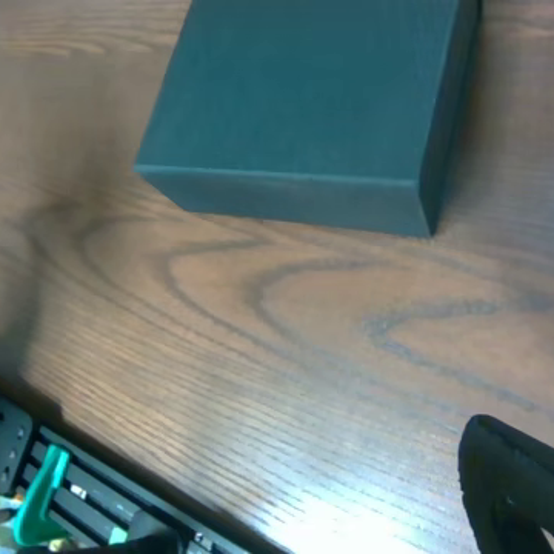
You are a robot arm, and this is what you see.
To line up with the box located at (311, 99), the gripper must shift right.
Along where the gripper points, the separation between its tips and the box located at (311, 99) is 10 in.
